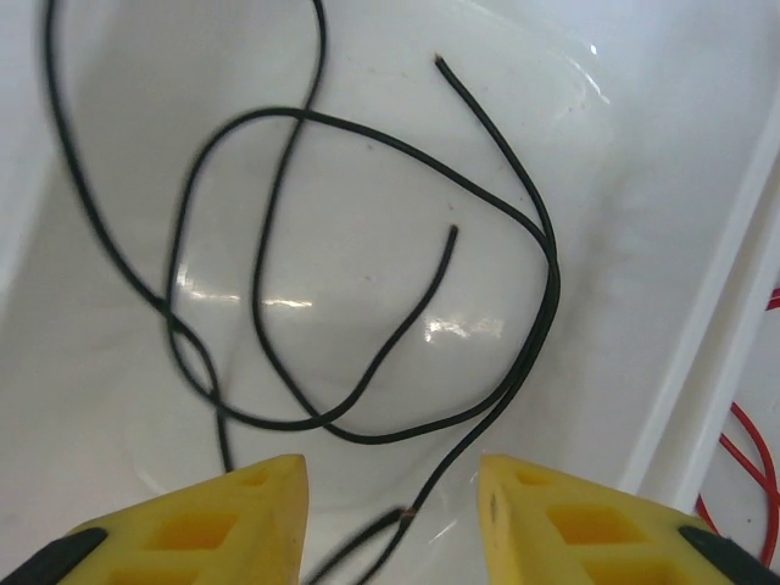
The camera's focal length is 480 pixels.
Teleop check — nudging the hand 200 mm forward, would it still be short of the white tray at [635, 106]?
no
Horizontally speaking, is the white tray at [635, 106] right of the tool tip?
yes
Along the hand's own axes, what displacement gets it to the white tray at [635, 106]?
right: 86 mm, then up: 60 mm, then forward: 110 mm
